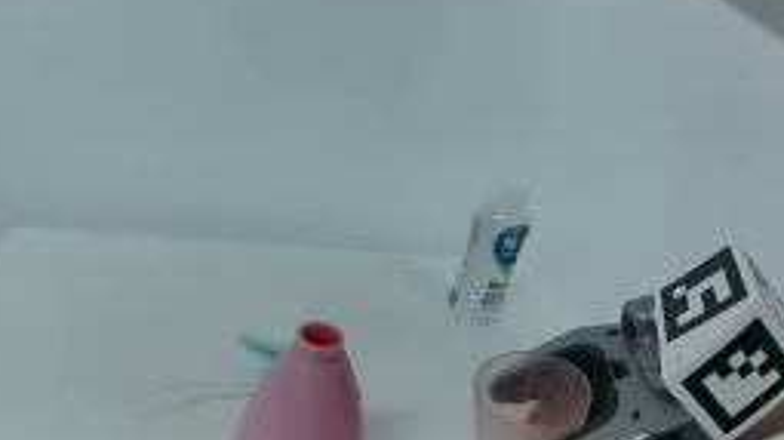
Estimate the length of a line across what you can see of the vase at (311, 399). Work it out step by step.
Physical span ≈ 6.5 cm
Endpoints: (245, 405), (361, 396)
Span in pixels = √((361 - 245)² + (405 - 396)²) = 116 px
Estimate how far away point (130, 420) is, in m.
0.345
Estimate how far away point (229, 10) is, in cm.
56.9
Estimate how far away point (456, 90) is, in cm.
66.3
